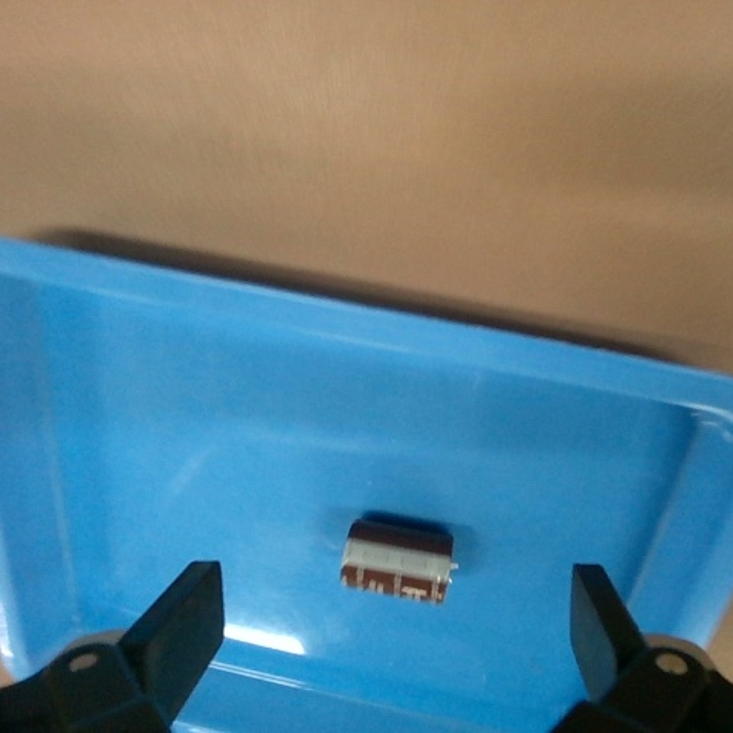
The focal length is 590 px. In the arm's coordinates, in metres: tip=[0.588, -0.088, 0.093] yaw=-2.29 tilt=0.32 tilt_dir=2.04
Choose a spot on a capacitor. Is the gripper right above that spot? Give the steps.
Capacitor: pixel (394, 561)
Spot straight below the gripper: (436, 433)
Error right in the picture ≈ -0.017 m
Error up in the picture ≈ -0.052 m
Picture right, in the arm's axes = (cos(yaw), sin(yaw)) = (cos(-2.29), sin(-2.29)) = (-0.659, -0.752)
Picture up, in the arm's axes = (-sin(yaw), cos(yaw)) = (0.752, -0.659)
Move = error right × picture right + error up × picture up = -0.017 × (-0.659, -0.752) + (-0.052) × (0.752, -0.659) = (-0.028, 0.047) m
Goal = tip + move = (0.588, -0.088) + (-0.028, 0.047) = (0.560, -0.041) m
Length of the move = √((-0.028)² + 0.047²) = 0.055 m
Lined up (within 0.02 m)? 0.055 ≥ 0.02, so no
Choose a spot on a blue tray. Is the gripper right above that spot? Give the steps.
Blue tray: pixel (704, 457)
Spot straight below the gripper: (436, 433)
Error right in the picture ≈ 0.110 m
Error up in the picture ≈ -0.004 m
Picture right, in the arm's axes = (cos(yaw), sin(yaw)) = (cos(-2.29), sin(-2.29)) = (-0.659, -0.752)
Picture up, in the arm's axes = (-sin(yaw), cos(yaw)) = (0.752, -0.659)
Move = error right × picture right + error up × picture up = 0.110 × (-0.659, -0.752) + (-0.004) × (0.752, -0.659) = (-0.075, -0.080) m
Goal = tip + move = (0.588, -0.088) + (-0.075, -0.080) = (0.513, -0.168) m
Length of the move = √((-0.075)² + (-0.080)²) = 0.110 m
Lined up (within 0.02 m)? 0.110 ≥ 0.02, so no
